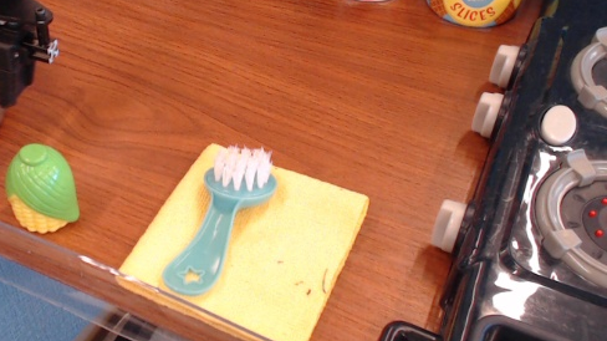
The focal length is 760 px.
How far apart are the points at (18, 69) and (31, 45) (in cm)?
1.7
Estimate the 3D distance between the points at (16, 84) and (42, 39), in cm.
3.3
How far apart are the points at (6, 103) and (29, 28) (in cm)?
4.9
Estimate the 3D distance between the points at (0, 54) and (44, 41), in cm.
2.4
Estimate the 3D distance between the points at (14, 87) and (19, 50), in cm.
2.4
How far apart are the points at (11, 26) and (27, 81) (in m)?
0.050
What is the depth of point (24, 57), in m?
0.417
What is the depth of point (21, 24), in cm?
40.7
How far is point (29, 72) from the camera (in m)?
0.443
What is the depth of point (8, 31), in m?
0.405
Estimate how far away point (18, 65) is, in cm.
41.2
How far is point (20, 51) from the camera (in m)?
0.411
